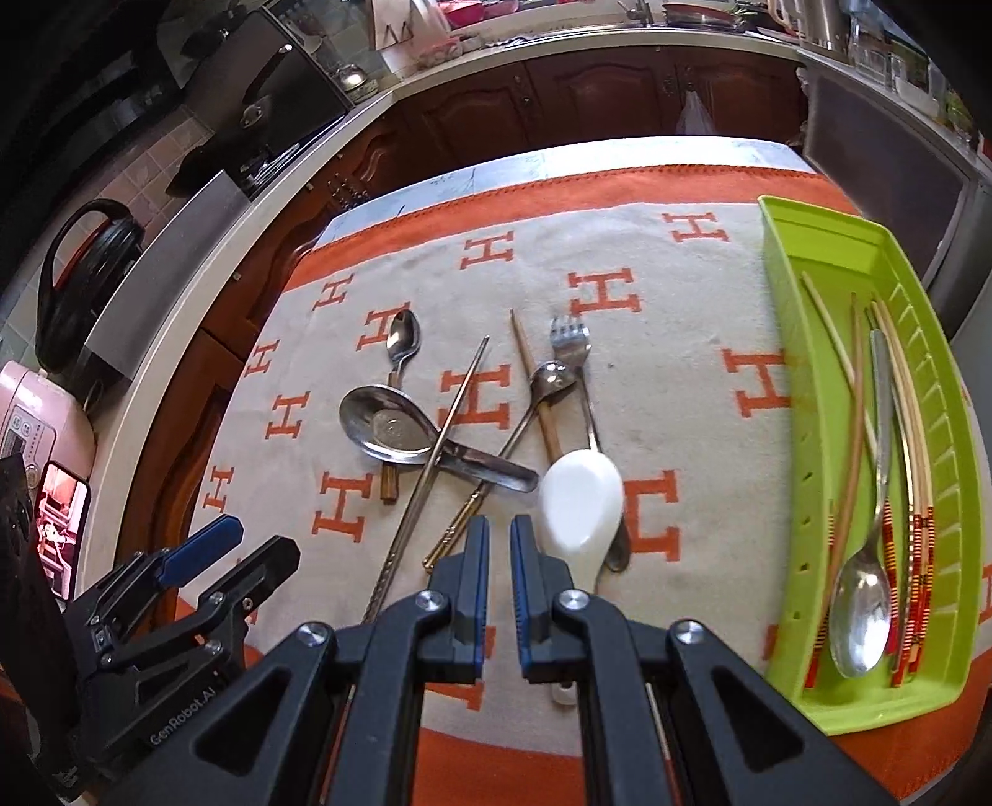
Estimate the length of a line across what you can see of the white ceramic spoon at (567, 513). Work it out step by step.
Physical size ≈ 3.6 cm
Endpoints: (539, 503), (616, 530)
Apparent size = √((616 - 539)² + (530 - 503)²) = 82 px
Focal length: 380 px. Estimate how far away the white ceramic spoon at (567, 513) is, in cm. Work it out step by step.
Depth = focal length × physical size / apparent size = 380 × 3.6 / 82 = 16.7 cm
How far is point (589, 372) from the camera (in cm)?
21.0
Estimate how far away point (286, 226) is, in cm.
48.1
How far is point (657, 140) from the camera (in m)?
0.326
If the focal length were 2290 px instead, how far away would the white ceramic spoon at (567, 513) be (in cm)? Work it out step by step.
Depth = focal length × physical size / apparent size = 2290 × 3.6 / 82 = 100.5 cm
